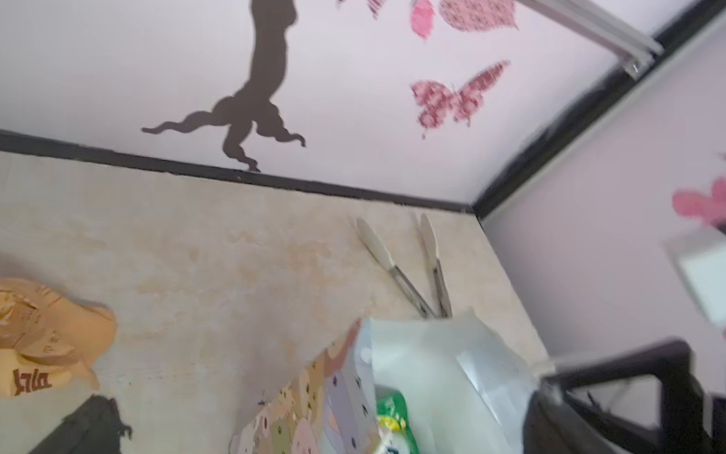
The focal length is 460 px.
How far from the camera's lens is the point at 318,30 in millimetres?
582

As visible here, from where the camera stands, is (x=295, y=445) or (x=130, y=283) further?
(x=130, y=283)

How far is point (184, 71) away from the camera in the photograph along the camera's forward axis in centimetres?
55.5

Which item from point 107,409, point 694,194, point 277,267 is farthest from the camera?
point 694,194

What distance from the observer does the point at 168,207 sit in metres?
0.59

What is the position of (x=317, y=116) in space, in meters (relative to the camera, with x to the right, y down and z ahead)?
(-0.073, -0.166, 0.711)

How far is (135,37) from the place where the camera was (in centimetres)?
49.3

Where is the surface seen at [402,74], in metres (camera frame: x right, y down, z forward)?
(0.059, -0.225, 0.708)

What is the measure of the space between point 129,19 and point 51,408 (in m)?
0.37

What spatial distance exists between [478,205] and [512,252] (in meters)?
0.12

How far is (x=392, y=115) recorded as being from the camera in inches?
30.54

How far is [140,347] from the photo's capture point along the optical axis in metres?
0.48

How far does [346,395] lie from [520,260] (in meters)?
0.78

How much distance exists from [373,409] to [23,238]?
411 millimetres

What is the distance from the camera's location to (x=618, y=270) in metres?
0.87

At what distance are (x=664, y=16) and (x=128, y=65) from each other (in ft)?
2.73

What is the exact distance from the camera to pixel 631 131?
858 mm

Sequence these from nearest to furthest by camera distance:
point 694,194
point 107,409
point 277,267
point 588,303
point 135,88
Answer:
point 107,409
point 135,88
point 277,267
point 694,194
point 588,303

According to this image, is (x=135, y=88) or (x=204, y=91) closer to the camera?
(x=135, y=88)

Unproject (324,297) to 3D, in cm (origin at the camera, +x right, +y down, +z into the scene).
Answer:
(-5.7, 8.7, 66.4)

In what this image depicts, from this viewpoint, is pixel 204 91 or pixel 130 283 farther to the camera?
pixel 204 91

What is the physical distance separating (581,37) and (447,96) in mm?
230

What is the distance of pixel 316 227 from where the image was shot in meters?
0.73
